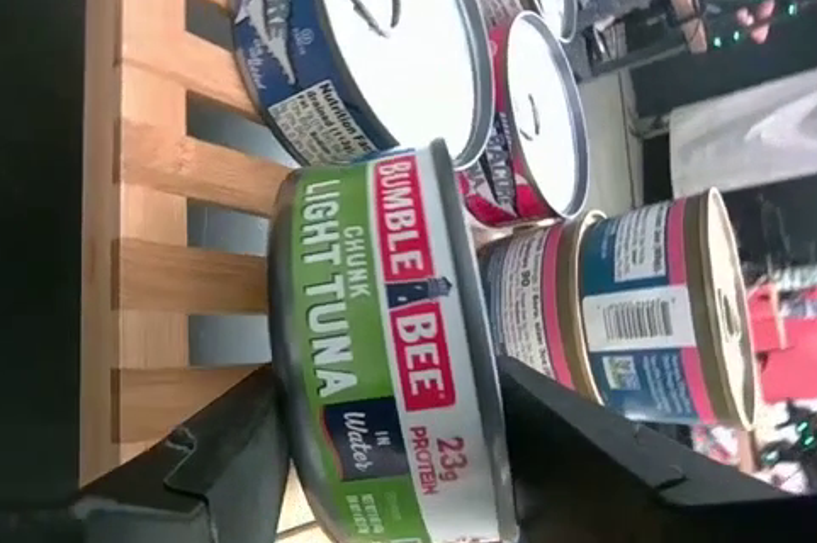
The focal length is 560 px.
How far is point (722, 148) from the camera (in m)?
4.061
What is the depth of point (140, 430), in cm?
11.1
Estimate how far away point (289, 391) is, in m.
0.088
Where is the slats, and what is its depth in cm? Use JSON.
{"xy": [175, 279], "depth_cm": 12.1}
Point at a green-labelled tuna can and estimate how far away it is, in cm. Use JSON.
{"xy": [388, 347], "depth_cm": 8.2}
